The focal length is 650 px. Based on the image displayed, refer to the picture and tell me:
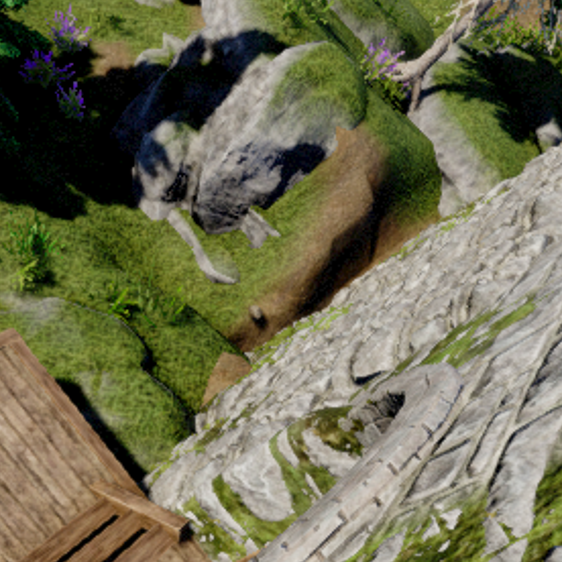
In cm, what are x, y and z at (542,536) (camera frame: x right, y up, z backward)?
(63, -62, -148)

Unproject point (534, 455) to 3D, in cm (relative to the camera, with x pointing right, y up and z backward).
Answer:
(80, -56, -199)

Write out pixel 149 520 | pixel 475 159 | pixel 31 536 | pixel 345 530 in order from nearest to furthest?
pixel 345 530 → pixel 31 536 → pixel 149 520 → pixel 475 159

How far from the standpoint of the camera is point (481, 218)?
9.98 meters

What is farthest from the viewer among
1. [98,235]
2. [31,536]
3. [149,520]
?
[98,235]

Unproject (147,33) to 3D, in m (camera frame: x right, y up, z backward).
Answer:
(-2.44, 4.30, -13.14)

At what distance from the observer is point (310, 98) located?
1037 cm

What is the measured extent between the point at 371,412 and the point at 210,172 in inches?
243

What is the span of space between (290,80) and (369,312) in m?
3.71

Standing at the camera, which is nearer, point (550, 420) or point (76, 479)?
point (550, 420)

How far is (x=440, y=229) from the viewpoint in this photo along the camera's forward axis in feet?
36.5

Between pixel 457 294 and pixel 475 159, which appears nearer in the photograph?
pixel 457 294

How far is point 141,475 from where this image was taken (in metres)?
7.92

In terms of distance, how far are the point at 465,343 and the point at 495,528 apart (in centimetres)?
336

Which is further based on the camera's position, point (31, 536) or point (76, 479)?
point (76, 479)

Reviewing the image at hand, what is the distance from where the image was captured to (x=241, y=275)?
35.4ft

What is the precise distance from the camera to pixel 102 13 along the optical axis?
13230 mm

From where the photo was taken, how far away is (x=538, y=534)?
4.93 ft

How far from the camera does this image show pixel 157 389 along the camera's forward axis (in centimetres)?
845

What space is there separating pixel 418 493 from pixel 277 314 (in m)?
8.31

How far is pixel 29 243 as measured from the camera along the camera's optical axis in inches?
376

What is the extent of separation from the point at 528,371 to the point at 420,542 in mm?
1319

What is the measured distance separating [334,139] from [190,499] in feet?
20.8
